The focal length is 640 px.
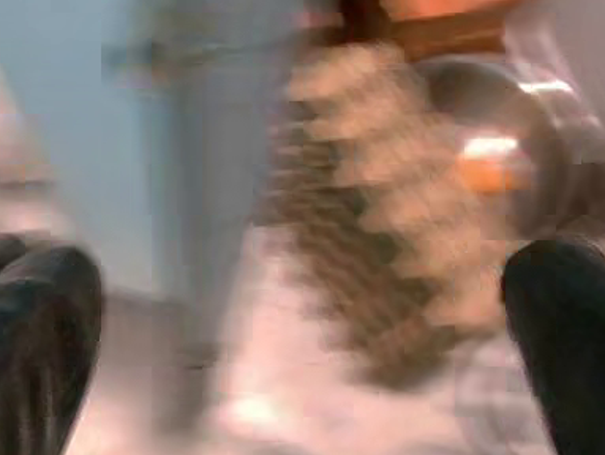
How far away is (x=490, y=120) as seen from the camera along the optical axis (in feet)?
3.017

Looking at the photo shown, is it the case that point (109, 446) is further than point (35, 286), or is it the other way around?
point (109, 446)

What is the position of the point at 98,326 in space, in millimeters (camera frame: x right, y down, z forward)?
(-32, 15, 97)

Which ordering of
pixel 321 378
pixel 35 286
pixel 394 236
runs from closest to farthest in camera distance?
pixel 35 286 → pixel 394 236 → pixel 321 378

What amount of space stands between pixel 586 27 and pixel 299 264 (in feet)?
1.691

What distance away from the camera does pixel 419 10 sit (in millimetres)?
841

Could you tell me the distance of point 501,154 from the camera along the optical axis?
0.908m

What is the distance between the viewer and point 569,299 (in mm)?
86

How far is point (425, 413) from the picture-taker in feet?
2.744

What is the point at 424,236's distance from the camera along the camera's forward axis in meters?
0.536

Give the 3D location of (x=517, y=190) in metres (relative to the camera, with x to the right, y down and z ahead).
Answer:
(0.286, -0.050, 0.885)

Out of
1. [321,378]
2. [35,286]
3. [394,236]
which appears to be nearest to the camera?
[35,286]

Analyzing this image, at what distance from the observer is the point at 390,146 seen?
1.848ft

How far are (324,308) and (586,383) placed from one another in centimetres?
79.5

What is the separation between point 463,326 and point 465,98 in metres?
0.476

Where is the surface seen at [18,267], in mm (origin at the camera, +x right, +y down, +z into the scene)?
(-38, 5, 84)

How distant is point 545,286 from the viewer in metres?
0.091

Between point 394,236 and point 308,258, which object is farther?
point 308,258

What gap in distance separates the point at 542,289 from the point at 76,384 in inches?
2.62

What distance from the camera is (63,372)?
0.267 feet

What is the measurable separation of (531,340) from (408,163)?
472 millimetres

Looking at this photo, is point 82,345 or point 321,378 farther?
point 321,378

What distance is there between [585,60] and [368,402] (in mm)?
561
